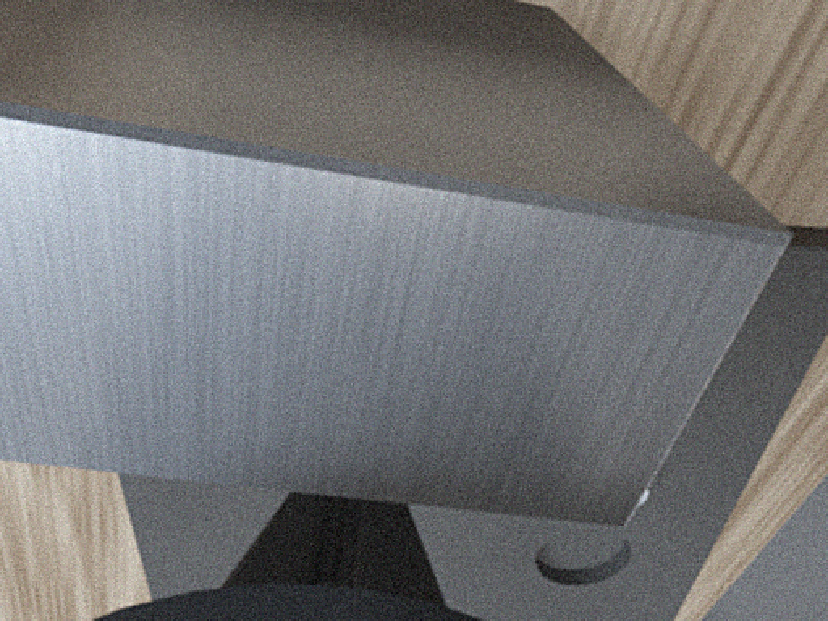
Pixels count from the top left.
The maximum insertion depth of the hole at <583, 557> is 0.6 centimeters.
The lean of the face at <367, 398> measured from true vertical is 90 degrees.
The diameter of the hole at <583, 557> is 3.1 centimeters.
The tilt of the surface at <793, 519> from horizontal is 2 degrees.
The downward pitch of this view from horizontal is 56 degrees.
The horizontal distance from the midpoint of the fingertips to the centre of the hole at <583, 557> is 11.2 centimeters.
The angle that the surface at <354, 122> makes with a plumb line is 0 degrees.
